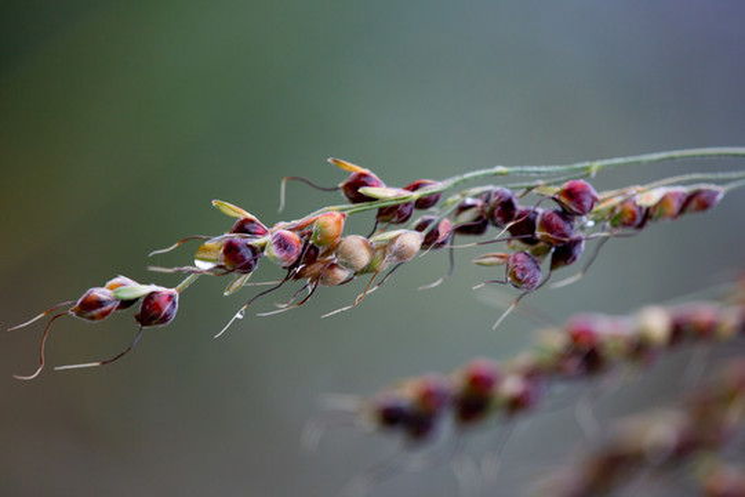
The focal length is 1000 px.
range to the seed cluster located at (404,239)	9.3 cm
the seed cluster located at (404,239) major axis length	6.7 cm
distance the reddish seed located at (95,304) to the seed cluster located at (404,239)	2.8 cm
